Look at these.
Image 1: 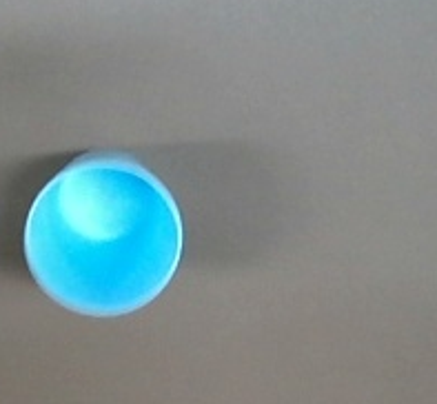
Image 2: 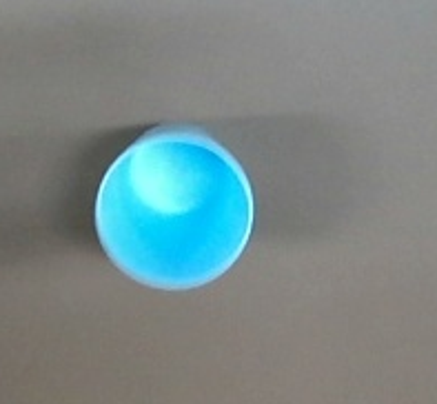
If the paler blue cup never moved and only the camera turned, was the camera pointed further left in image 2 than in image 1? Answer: yes
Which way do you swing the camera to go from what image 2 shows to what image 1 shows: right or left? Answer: right
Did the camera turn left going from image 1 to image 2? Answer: yes
